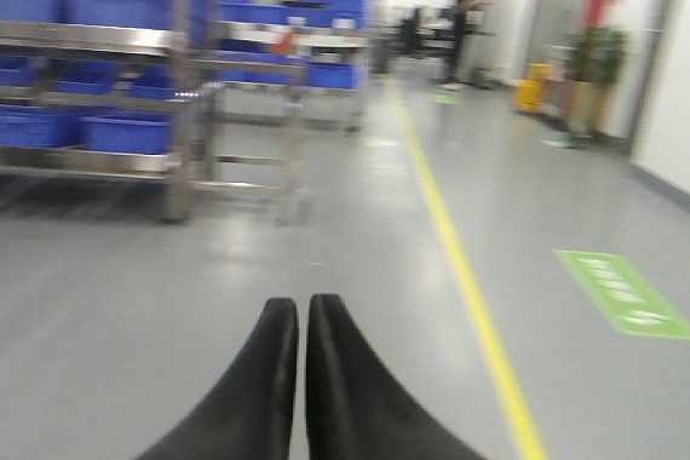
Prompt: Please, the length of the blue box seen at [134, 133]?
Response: 1.2ft

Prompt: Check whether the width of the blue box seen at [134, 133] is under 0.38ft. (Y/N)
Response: N

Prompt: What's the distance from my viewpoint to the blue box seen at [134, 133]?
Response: 8.7ft

